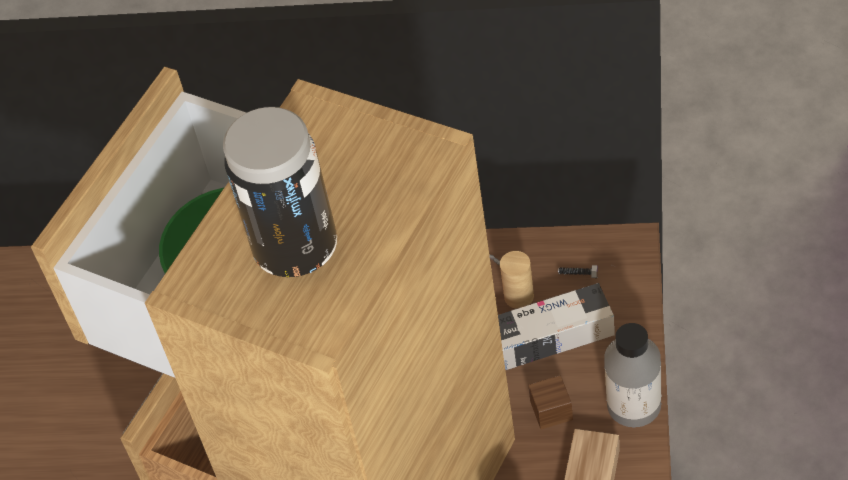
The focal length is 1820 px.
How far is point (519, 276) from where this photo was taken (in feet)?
5.926

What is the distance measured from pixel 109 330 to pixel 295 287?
8.22 inches

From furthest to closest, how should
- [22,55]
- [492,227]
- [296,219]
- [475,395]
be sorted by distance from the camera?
[492,227]
[22,55]
[475,395]
[296,219]

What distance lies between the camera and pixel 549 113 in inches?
81.07

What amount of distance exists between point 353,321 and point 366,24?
70.3 centimetres

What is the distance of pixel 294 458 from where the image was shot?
1439 millimetres

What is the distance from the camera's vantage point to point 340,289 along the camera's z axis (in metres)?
1.330

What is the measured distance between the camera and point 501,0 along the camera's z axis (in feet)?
6.336

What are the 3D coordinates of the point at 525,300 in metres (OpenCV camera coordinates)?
(0.103, 0.061, 1.842)

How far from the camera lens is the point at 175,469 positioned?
164.3 centimetres

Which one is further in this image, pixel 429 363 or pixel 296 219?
pixel 429 363

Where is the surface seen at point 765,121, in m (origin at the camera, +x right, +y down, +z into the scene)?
(0.566, -0.196, 3.015)

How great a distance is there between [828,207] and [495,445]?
1.345 meters

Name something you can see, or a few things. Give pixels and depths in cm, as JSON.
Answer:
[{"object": "cylinder", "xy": [517, 279], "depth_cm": 181.0}, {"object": "bottle", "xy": [633, 377], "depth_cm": 168.6}]

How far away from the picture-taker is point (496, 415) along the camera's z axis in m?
1.680

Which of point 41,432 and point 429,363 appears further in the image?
point 41,432

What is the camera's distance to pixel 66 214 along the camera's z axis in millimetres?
1419

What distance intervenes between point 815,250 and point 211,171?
1501 millimetres
